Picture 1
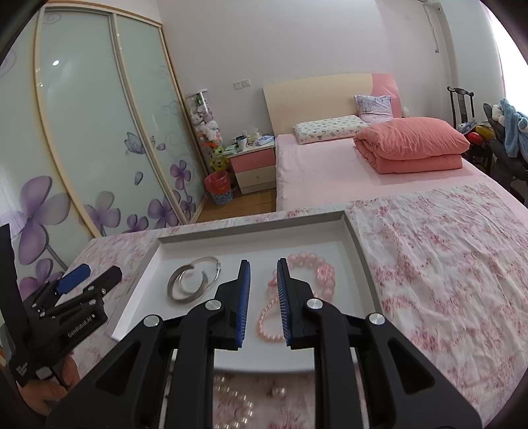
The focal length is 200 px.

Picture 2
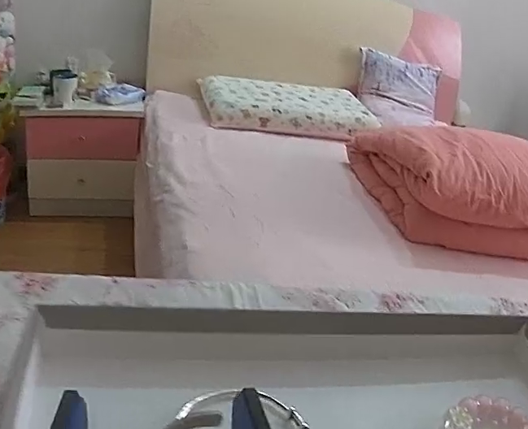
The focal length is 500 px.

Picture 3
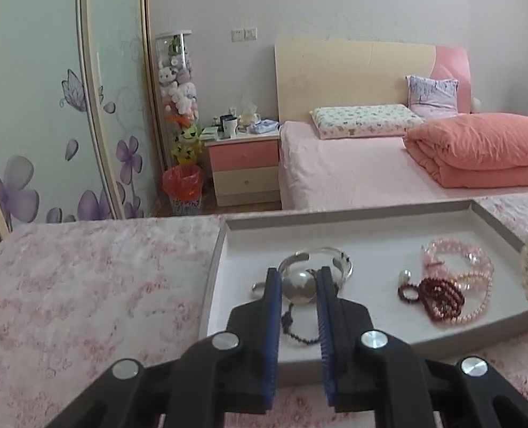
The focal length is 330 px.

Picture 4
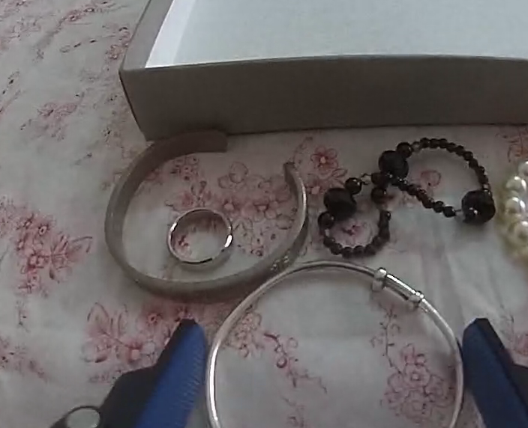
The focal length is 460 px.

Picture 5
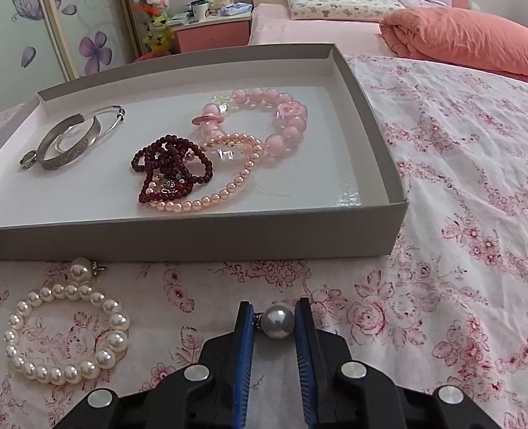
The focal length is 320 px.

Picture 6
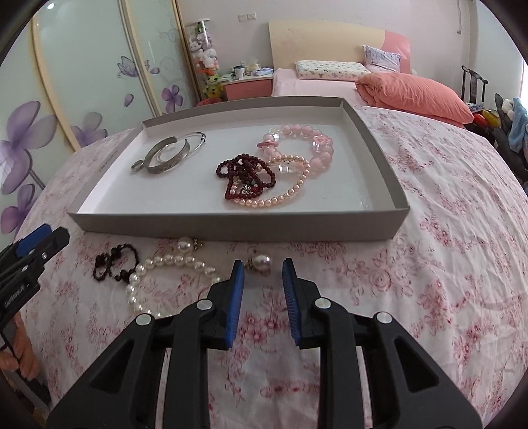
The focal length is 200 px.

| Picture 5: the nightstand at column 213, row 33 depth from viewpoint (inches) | 66.0 |
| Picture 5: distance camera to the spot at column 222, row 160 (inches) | 7.7 |
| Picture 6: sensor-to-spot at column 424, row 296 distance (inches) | 3.9 |
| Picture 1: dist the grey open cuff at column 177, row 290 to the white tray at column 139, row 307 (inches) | 3.0 |
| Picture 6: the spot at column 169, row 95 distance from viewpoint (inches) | 57.4 |
